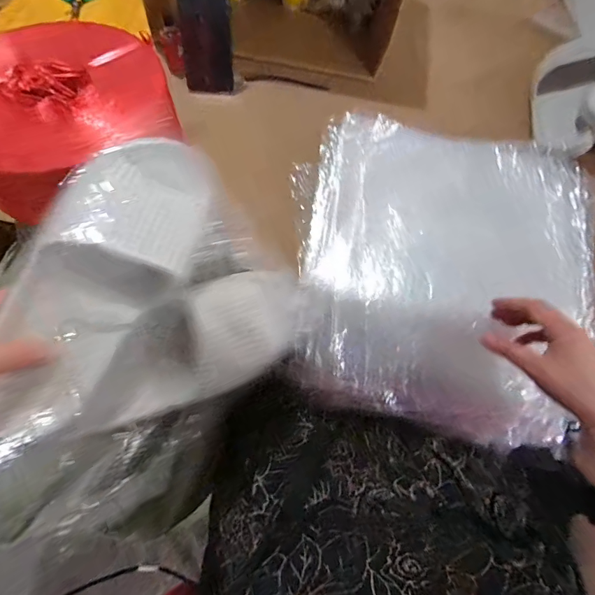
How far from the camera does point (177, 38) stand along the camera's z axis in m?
0.619

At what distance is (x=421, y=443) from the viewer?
20.91 inches

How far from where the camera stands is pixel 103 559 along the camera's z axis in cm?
56.1

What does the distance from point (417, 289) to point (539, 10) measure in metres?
0.777

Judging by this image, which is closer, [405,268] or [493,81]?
[405,268]

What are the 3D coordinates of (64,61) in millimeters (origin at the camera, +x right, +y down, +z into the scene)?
(-293, -298, 491)

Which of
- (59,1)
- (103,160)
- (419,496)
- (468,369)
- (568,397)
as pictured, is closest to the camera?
(103,160)

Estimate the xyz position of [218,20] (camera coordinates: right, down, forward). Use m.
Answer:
(-0.120, -0.423, 0.593)

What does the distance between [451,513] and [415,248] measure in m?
0.316

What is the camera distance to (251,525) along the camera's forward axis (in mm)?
468

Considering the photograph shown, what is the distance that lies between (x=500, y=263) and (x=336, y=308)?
0.223 metres

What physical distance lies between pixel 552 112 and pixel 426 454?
0.570 m

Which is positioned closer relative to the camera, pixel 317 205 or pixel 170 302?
pixel 170 302

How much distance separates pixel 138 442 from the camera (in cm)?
62.1

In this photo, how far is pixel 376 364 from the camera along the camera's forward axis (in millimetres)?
490

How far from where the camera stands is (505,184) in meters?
0.556

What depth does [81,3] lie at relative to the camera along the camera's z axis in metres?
0.748

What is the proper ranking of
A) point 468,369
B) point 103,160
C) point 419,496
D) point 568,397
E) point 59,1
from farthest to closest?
1. point 59,1
2. point 468,369
3. point 419,496
4. point 568,397
5. point 103,160

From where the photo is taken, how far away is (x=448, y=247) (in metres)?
0.522

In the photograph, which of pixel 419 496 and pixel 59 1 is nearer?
pixel 419 496

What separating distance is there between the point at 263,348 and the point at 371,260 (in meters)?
0.185

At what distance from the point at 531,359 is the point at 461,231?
197 millimetres

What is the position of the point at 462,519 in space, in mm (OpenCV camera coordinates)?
(186, 248, 458)
